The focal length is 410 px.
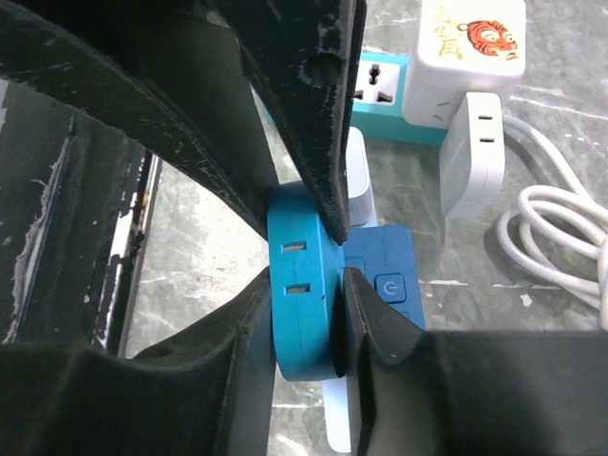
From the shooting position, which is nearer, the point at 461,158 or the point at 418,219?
the point at 461,158

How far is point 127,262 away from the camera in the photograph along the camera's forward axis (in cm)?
29.2

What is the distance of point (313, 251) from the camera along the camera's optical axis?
12.2 centimetres

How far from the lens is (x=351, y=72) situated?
0.09 metres

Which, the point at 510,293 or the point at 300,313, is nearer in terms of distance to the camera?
the point at 300,313

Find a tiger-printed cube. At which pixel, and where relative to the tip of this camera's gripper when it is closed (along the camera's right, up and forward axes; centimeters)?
(470,53), offset (8.2, 10.8, 5.6)

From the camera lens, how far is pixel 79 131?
0.33 meters

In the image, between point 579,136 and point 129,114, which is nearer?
point 129,114

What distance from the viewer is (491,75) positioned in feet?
0.67

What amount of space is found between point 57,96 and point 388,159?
0.792ft

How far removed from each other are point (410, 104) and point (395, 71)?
0.163 ft

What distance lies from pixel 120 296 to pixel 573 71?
0.37m

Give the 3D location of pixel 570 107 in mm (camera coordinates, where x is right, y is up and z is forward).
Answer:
(196, 88, 289)

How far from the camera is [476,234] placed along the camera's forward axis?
26.9 centimetres

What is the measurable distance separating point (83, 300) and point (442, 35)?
278 mm

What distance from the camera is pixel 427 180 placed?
285 mm

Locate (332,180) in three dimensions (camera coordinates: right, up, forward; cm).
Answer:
(0.8, 1.2, 10.9)

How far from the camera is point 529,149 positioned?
283mm
